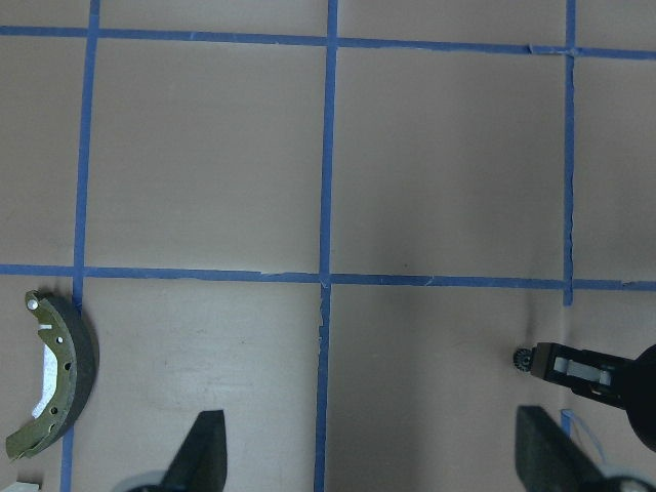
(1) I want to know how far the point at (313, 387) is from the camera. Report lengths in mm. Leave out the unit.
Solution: 463
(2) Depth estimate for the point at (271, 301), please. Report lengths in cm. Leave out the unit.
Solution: 46.6
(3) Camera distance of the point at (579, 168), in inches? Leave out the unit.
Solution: 18.9
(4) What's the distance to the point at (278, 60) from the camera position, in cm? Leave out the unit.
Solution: 47.8
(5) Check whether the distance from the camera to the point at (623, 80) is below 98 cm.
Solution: yes
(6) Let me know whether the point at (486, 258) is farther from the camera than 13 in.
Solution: yes
